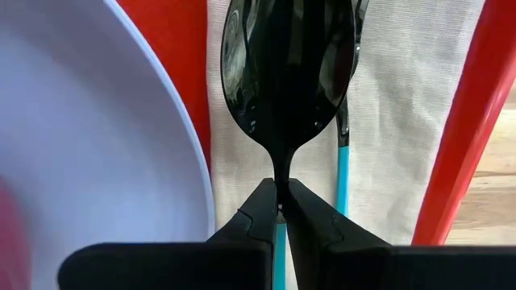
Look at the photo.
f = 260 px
Q: In which lateral direction, left or right, does the beige napkin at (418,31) sit relative to the gripper?
A) right
B) left
A: A
Q: Is the spoon at (287,53) within a radius of 0.02 m around the gripper fingertips?
A) Yes
B) No
A: B
